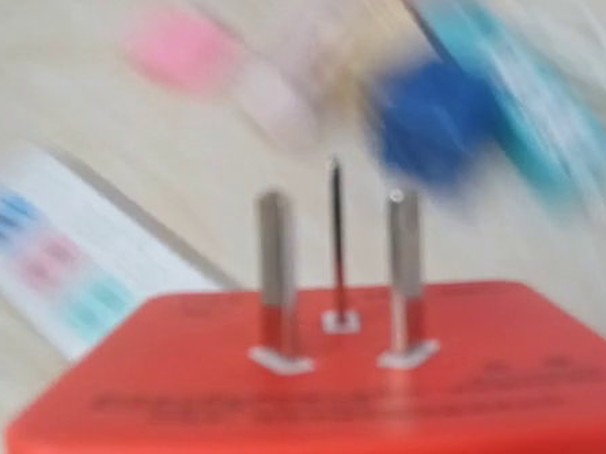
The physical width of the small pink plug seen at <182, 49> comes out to 8 centimeters.
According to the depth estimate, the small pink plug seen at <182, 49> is 47 centimeters from the camera.
